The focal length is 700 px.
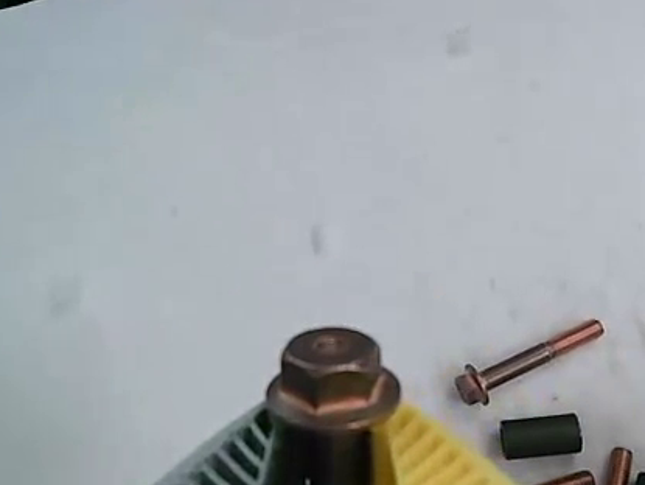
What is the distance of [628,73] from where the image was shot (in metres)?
0.418

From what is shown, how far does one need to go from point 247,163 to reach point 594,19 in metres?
0.235

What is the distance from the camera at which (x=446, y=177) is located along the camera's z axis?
41.5 centimetres

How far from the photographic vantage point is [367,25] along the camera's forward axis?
483 mm

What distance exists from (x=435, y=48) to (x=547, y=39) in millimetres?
70

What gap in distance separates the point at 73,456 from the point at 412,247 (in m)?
0.220

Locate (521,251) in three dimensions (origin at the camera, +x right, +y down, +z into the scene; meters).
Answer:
(0.110, 0.004, 0.381)

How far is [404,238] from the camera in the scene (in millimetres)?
402

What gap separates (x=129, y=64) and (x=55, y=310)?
0.181m

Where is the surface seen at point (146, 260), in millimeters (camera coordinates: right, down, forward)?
(-106, 11, 436)

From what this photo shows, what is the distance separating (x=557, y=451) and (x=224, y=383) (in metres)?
0.180

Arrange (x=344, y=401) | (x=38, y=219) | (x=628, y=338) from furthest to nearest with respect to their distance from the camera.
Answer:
(x=38, y=219)
(x=628, y=338)
(x=344, y=401)

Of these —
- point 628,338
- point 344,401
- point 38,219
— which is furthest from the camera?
point 38,219

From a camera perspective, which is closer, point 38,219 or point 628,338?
point 628,338

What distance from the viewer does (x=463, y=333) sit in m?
0.367

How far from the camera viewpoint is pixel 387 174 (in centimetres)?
42.6

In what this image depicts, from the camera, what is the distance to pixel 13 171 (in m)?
0.489

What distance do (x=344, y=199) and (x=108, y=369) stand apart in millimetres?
169

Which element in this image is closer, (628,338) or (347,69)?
(628,338)

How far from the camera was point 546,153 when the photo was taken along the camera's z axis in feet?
1.336

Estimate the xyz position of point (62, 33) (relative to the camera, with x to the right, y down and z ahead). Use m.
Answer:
(-0.186, -0.149, 0.537)

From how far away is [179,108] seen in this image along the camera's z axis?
48.3 cm

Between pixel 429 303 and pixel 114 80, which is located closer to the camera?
pixel 429 303
